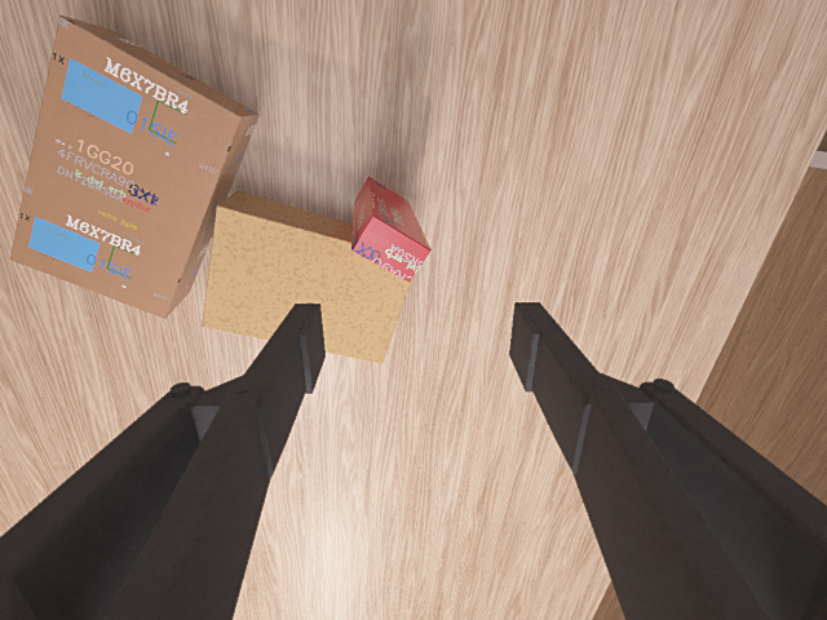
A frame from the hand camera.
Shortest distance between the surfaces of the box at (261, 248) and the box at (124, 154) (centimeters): 0.5
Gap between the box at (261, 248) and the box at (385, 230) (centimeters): 1.1
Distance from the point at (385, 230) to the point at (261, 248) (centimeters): 13.2
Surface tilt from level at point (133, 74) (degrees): 0
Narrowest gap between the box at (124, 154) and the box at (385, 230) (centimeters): 9.7
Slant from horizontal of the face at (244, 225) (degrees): 0
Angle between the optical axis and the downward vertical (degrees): 27
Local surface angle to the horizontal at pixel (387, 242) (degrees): 0
